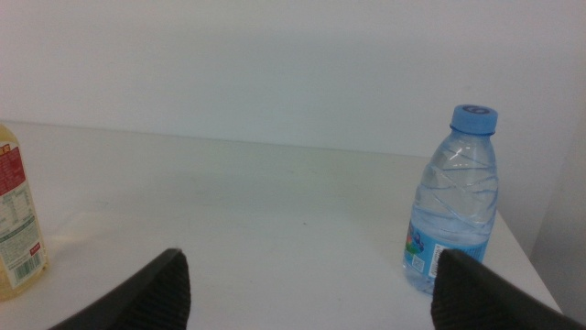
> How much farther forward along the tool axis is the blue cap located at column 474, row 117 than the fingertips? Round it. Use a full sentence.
The blue cap located at column 474, row 117 lies ahead of the gripper tips, along the gripper axis, by 7 inches.
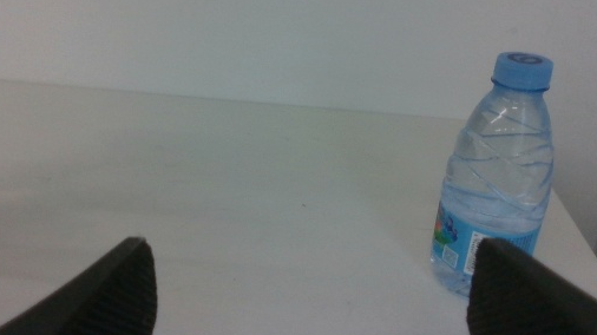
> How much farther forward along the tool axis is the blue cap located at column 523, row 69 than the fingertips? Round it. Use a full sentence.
The blue cap located at column 523, row 69 lies ahead of the gripper tips, along the gripper axis, by 7 inches.
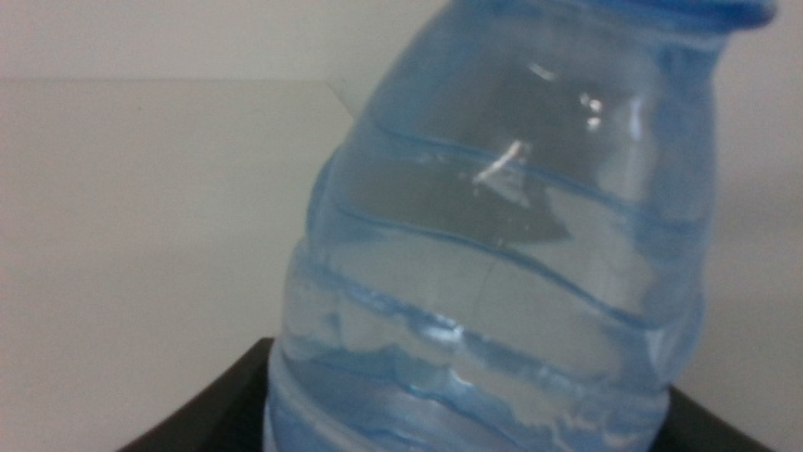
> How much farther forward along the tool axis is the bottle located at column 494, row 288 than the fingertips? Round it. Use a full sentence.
The bottle located at column 494, row 288 lies ahead of the gripper tips, along the gripper axis, by 5 inches.
